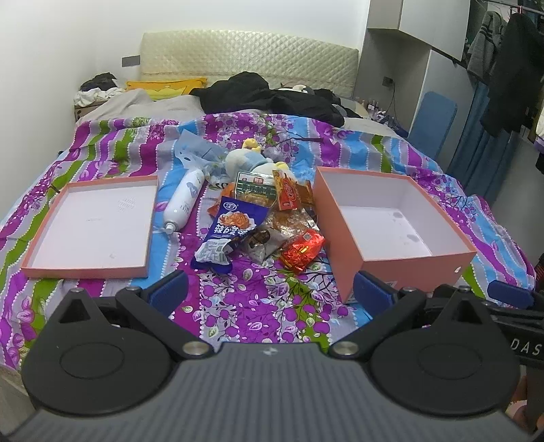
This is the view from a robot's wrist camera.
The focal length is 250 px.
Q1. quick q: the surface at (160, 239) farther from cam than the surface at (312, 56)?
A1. No.

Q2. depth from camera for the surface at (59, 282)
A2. Approximately 0.36 m.

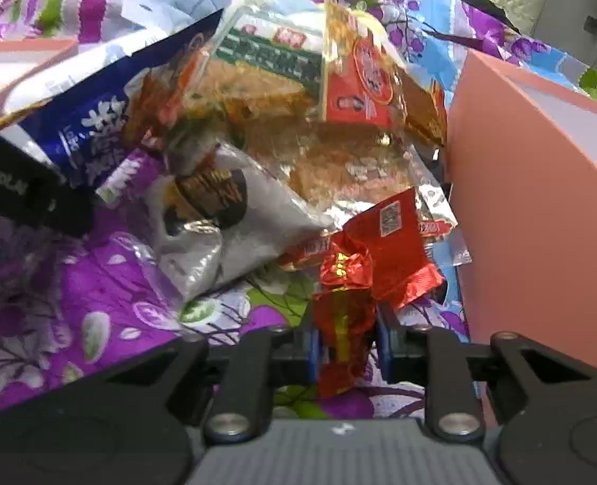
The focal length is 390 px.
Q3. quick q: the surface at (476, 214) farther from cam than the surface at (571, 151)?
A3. Yes.

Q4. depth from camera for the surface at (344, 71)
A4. Approximately 0.22 m.

